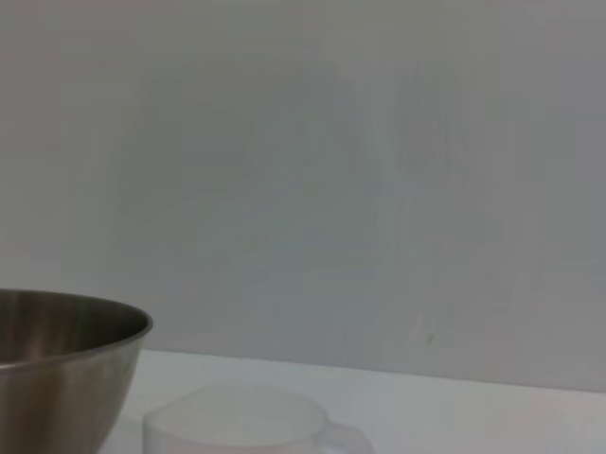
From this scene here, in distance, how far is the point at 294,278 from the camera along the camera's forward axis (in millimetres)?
586

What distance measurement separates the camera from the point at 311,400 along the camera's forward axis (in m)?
0.516

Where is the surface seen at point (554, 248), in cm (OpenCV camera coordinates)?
(23.2, 1.9, 54.9)

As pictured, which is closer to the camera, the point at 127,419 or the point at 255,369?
the point at 127,419

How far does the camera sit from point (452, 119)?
538mm

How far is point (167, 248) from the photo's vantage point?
1.966ft

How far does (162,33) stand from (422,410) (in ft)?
1.411

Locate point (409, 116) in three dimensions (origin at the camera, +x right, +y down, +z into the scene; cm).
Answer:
(9.5, -10.6, 54.3)

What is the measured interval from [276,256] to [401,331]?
14.7 centimetres

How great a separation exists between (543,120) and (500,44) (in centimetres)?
7.9

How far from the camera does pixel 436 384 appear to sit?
0.570 m

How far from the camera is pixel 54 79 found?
0.585 metres

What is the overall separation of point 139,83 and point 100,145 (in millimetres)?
76

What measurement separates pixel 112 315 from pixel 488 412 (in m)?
0.336

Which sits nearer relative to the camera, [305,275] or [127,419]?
[127,419]

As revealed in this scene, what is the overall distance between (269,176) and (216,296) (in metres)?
0.139

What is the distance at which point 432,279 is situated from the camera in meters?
0.569

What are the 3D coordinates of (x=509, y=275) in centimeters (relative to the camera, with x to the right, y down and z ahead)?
(19.4, 4.6, 55.9)

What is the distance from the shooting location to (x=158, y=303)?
0.610 m

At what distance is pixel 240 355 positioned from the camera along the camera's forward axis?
607 millimetres

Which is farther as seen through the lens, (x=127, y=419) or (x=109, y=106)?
(x=109, y=106)
